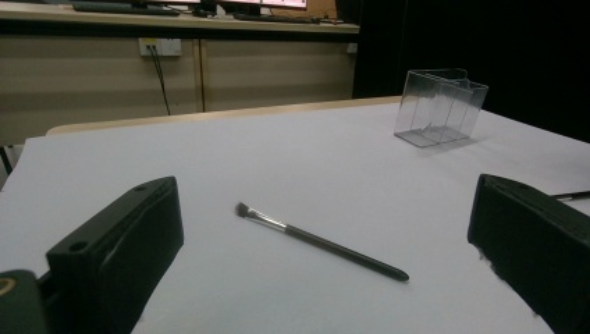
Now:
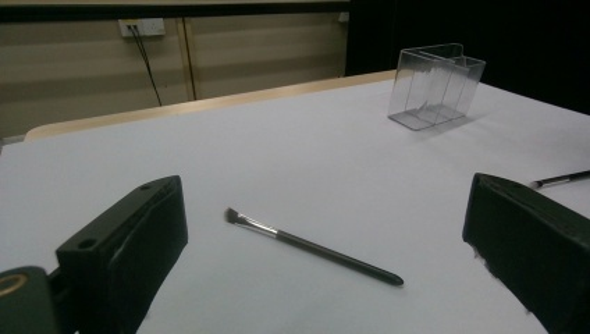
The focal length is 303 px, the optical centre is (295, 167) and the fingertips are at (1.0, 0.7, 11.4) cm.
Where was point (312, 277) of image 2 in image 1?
[319, 269]
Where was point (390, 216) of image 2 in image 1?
[396, 220]
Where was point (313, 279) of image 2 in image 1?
[321, 271]
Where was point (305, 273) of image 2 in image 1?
[313, 265]
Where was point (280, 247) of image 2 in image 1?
[288, 241]
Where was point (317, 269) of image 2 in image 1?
[325, 262]
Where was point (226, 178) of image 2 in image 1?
[235, 178]
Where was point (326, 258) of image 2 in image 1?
[334, 252]
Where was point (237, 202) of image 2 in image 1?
[246, 198]
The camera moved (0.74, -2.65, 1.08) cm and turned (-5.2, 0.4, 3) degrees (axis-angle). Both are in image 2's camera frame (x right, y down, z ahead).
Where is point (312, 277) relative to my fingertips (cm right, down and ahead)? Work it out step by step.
Same point in image 1: (319, 269)
Lens distortion: small
Corrected for the turn = (319, 269) rotated by (5.2, -0.4, -3) degrees = (321, 238)
Parallax in y = 238 - 277 = -39 px
Pixels from centre = 238 - 167 = 71 px
Depth = (focal length × move down - pixels from centre × move ahead) / parallax = (303 × (-2.65) - 71 × 1.08) / (-39) = (-802.95 - 76.68) / (-39) = -879.63 / (-39) = 22.6 cm
Right of the camera = (x - centre x) × depth / focal length = (312 - 295) × 22.6 / 303 = 1.3 cm
Down from the camera = (y - centre y) × depth / focal length = (277 - 167) × 22.6 / 303 = 8.2 cm
Offset = (right, down, depth) - fingertips = (1.3, 8.2, 22.6) - (1.0, 0.7, 11.4) = (0.3, 7.5, 11.2) cm
Would closing now pinch that exact spot? no
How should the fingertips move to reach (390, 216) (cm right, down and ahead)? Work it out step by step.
Same point in image 1: (396, 220)
Lens distortion: small
Corrected for the turn = (396, 220) rotated by (5.2, -0.4, -3) degrees = (394, 187)
Parallax in y = 187 - 216 = -29 px
Pixels from centre = 187 - 167 = 20 px
Depth = (focal length × move down - pixels from centre × move ahead) / parallax = (303 × (-2.65) - 20 × 1.08) / (-29) = (-802.95 - 21.6) / (-29) = -824.55 / (-29) = 28.4 cm
Right of the camera = (x - centre x) × depth / focal length = (390 - 295) × 28.4 / 303 = 8.9 cm
Down from the camera = (y - centre y) × depth / focal length = (216 - 167) × 28.4 / 303 = 4.6 cm
Offset = (right, down, depth) - fingertips = (8.9, 4.6, 28.4) - (1.0, 0.7, 11.4) = (7.9, 3.9, 17.0) cm
Would closing now pinch that exact spot? no
